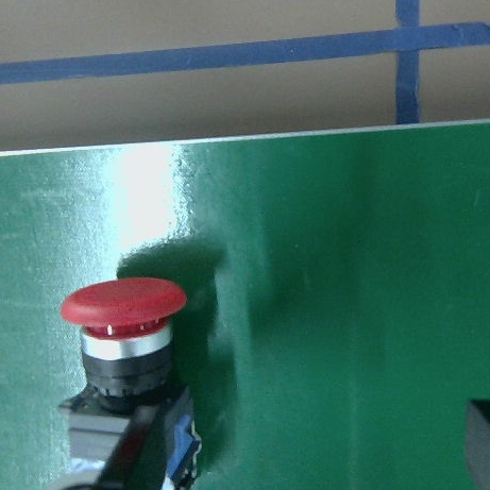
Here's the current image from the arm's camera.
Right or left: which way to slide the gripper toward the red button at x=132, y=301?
left
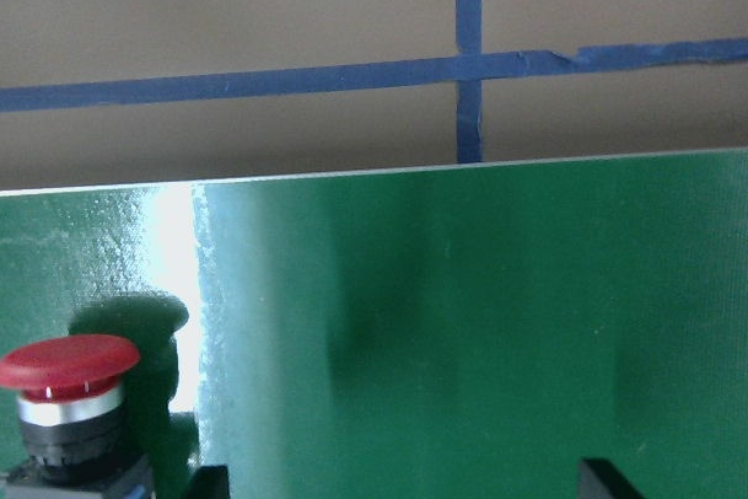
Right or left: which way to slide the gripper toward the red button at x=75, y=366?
left
